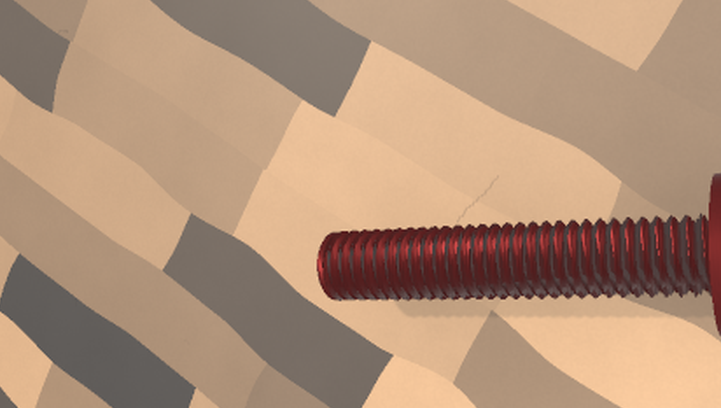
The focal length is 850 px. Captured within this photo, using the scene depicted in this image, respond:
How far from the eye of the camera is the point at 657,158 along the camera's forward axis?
0.172 m

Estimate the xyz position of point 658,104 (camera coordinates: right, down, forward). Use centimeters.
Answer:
(6.2, -2.1, 17.1)

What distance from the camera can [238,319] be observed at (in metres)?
0.226

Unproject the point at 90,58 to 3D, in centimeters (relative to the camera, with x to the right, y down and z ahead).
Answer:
(-7.3, -4.0, 24.7)

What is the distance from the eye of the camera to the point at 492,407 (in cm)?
19.2

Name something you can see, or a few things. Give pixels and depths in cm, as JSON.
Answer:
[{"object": "bolt", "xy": [590, 258], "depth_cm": 15.8}]

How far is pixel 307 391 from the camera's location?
217mm

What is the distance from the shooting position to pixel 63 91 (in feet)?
0.829

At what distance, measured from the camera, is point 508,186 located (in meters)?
0.188

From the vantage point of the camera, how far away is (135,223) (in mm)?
242

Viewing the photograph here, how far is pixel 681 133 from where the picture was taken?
16.9cm
